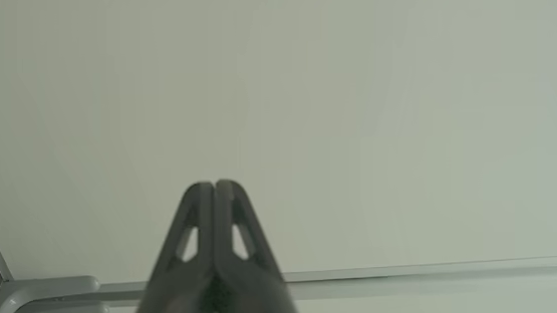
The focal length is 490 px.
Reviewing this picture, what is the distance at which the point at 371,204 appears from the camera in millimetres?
825

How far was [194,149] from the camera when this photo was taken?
740mm

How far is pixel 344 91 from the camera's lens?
0.711m

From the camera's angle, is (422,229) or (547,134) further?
(422,229)

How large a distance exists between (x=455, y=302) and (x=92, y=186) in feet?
2.251

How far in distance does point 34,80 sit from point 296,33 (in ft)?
1.220

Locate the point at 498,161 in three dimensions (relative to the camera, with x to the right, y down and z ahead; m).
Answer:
(0.342, 0.009, 0.796)

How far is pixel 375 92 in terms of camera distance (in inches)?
28.14

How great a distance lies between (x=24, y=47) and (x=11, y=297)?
1.691ft

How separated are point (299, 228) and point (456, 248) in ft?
0.931

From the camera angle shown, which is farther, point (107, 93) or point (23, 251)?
point (23, 251)

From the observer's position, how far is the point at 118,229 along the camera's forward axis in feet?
2.667

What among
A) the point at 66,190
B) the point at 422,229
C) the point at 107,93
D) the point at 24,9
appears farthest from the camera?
the point at 422,229

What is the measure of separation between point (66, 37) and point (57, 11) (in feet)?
0.117

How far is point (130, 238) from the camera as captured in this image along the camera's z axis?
825 millimetres

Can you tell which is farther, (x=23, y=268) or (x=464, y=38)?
(x=23, y=268)

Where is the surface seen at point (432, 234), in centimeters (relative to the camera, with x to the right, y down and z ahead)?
(26.5, 13.5, 86.7)

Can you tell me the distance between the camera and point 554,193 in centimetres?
83.7

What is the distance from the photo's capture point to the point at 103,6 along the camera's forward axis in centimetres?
61.4

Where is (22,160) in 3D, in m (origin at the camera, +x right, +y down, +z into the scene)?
(-0.400, 0.007, 0.726)

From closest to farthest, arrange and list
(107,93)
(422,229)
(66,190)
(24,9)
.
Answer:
(24,9) → (107,93) → (66,190) → (422,229)

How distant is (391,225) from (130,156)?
0.451 metres

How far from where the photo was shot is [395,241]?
2.861ft
